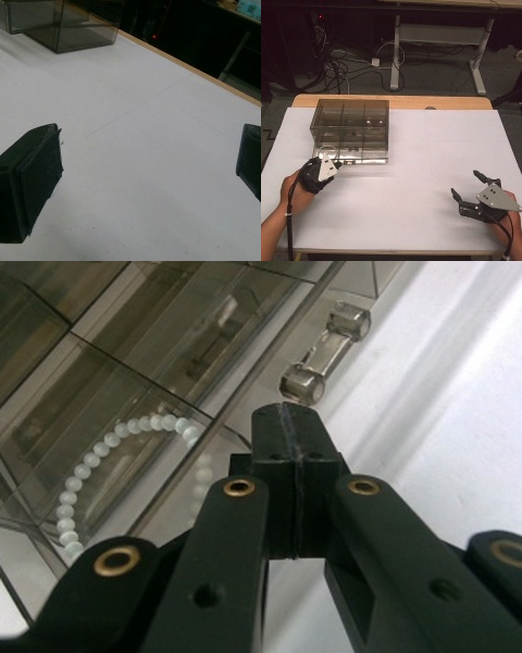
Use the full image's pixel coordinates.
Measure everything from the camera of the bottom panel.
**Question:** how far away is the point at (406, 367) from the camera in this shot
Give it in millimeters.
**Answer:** Around 146 mm

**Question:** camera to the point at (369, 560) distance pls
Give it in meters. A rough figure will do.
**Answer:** Around 0.06 m

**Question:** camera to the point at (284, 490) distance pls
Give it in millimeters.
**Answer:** Around 87 mm

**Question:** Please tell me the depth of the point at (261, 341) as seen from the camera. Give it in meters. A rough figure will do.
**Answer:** Around 0.19 m

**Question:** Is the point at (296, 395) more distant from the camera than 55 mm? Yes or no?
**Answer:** Yes

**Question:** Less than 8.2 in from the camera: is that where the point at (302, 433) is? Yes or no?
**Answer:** Yes

